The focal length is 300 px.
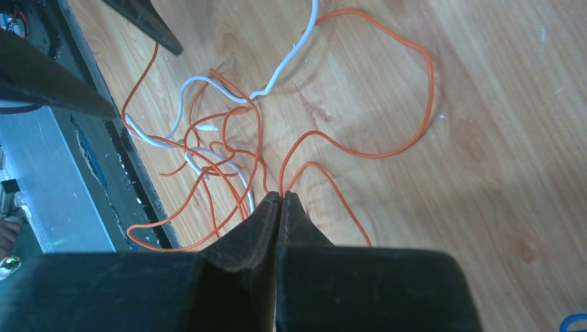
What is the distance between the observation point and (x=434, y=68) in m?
0.12

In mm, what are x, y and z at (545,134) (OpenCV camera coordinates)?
(92, -11, 106)

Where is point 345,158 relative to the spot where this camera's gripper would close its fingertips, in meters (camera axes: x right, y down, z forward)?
(0.035, -0.021, 0.008)

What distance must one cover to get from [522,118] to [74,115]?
430 mm

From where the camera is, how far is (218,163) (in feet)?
0.72

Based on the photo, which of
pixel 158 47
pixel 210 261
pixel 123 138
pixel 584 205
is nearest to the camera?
pixel 210 261

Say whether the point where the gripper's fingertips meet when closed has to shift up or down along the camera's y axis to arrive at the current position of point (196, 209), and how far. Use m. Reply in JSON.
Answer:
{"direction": "down", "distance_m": 0.022}

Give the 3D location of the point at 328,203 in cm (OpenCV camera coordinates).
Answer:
(2.2, 2.2, 17.1)

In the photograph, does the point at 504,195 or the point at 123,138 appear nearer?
the point at 504,195

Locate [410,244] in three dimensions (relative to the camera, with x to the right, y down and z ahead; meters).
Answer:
(0.060, 0.040, 0.147)

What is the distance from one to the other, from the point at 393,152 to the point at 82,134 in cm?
37.1

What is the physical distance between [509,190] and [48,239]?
78.2cm

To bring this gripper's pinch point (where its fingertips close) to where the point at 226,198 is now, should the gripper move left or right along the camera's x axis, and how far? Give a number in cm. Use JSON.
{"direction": "left", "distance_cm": 4.3}

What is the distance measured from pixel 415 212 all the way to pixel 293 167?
0.237 ft

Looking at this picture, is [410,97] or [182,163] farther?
[182,163]

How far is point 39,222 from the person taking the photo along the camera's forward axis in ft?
2.04

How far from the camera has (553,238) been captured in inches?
4.41

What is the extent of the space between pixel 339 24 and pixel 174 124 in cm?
15.4

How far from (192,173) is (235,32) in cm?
12.0

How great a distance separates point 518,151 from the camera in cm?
11.2

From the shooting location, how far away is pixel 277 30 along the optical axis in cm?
16.2

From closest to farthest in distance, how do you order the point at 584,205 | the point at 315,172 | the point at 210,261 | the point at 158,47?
the point at 210,261
the point at 584,205
the point at 315,172
the point at 158,47

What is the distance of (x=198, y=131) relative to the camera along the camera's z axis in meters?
0.23

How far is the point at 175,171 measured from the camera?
259mm

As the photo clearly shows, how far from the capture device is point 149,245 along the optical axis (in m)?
0.32

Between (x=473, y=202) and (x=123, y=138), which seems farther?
(x=123, y=138)

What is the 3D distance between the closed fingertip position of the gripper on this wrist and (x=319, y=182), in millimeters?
32
